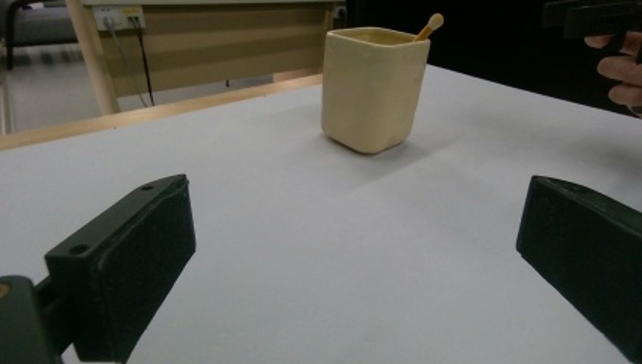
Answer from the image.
Am I right that the cup near (374, 85) is wider than 20 cm?
1) No 2) Yes
1)

longest dimension the cup near (374, 85)
1) 14.1 cm 2) 24.8 cm
1)

the depth at the cup near (374, 85)?
1) 10.3 cm 2) 14.7 cm 3) 21.1 cm 4) 30.2 cm
4)

